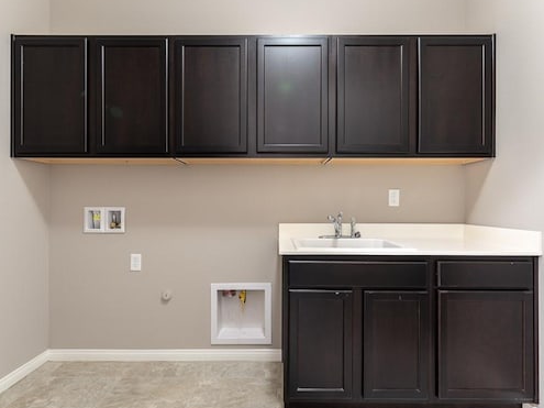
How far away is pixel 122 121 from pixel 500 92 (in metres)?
2.34

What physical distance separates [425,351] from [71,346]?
245 centimetres

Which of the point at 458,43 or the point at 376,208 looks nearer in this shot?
the point at 458,43

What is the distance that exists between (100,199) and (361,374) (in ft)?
7.02

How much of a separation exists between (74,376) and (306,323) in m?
1.66

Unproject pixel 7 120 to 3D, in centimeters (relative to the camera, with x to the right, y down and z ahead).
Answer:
(-165, -52, 255)

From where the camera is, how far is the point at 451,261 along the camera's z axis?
218 cm

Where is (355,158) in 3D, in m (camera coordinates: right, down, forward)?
(0.53, -0.29, 2.61)

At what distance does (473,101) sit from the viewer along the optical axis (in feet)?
8.31

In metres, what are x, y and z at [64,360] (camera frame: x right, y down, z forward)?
(-1.51, 1.14, 2.99)

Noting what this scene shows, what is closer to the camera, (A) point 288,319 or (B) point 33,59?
(A) point 288,319

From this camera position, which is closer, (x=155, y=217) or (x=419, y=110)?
(x=419, y=110)

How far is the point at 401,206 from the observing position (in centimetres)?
298

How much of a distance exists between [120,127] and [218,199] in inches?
32.9

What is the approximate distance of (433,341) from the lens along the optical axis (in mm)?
2178

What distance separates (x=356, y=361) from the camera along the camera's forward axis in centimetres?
218

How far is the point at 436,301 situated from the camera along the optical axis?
219cm

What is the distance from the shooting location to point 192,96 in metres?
2.57

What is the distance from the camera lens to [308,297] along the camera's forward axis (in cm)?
218

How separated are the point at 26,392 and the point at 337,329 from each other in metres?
1.93

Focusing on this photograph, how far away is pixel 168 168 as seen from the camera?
9.83ft
